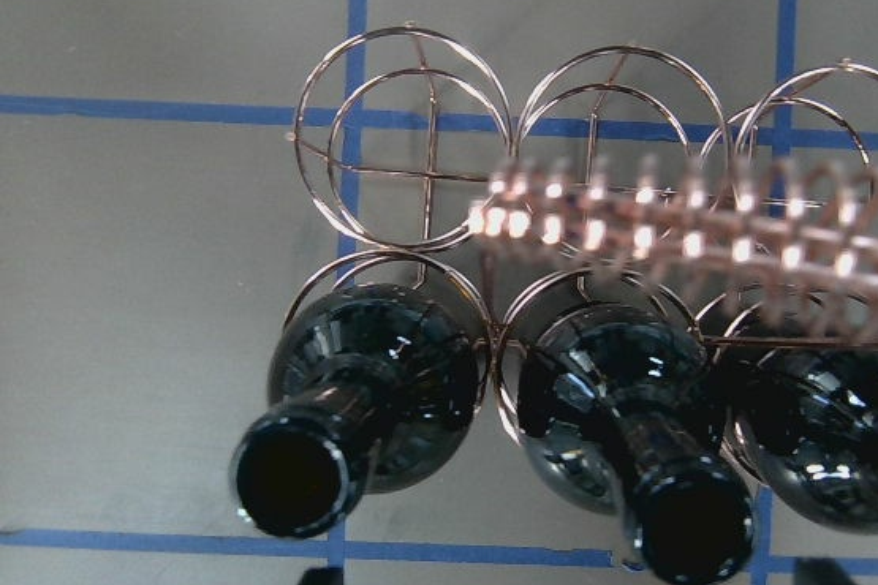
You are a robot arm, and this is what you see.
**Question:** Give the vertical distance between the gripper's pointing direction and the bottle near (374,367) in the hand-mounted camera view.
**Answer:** 4 cm up.

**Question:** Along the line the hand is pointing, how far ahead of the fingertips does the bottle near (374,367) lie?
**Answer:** 5 cm.

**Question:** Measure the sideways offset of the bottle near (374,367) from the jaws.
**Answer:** 5 cm left.

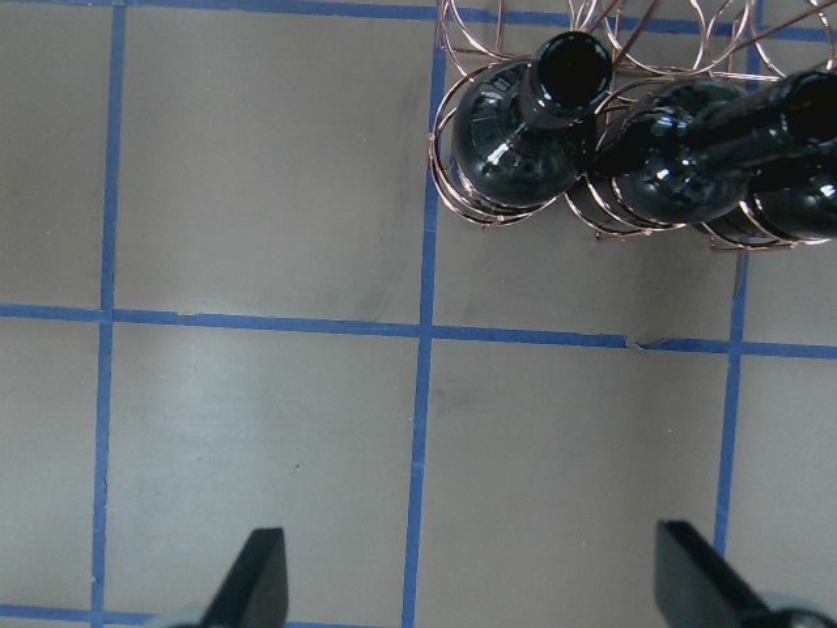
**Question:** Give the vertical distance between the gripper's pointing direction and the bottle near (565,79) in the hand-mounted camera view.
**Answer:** 13 cm up.

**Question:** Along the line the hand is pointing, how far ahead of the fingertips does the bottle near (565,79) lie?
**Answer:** 6 cm.

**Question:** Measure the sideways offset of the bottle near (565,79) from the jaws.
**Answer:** 4 cm right.

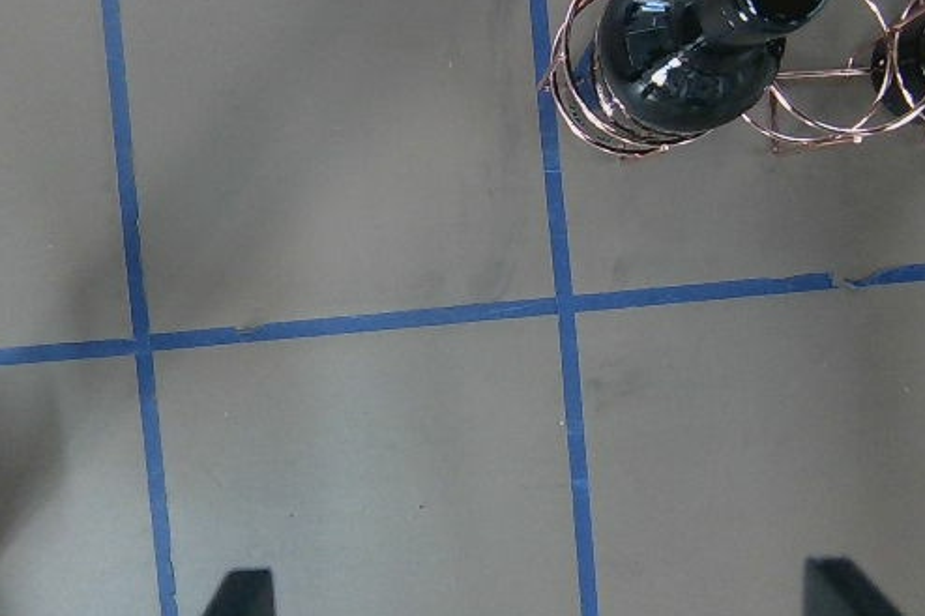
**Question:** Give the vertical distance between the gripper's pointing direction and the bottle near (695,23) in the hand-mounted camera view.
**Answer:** 13 cm up.

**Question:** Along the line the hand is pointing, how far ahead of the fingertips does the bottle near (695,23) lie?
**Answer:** 14 cm.

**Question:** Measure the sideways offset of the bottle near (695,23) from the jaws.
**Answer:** 6 cm right.

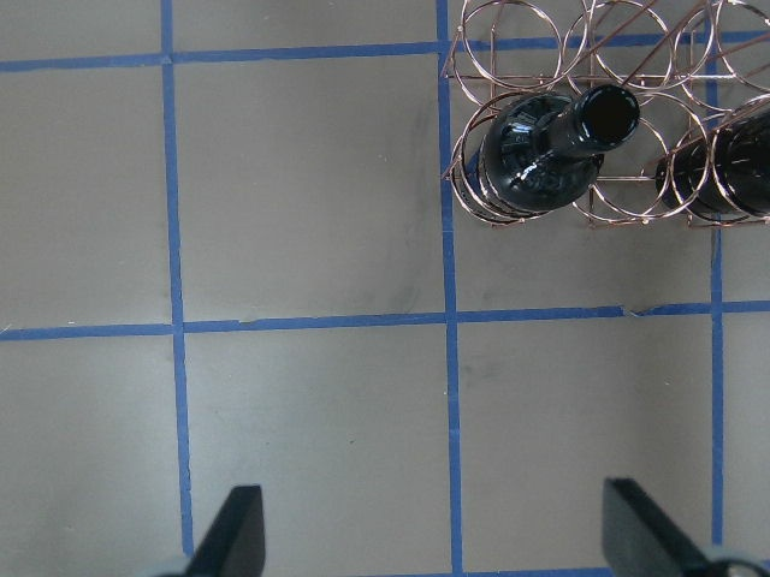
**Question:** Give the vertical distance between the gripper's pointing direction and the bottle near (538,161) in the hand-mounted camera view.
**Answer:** 12 cm up.

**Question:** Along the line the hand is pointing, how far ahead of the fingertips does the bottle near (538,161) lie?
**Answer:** 16 cm.

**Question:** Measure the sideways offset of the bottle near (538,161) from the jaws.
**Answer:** 7 cm right.

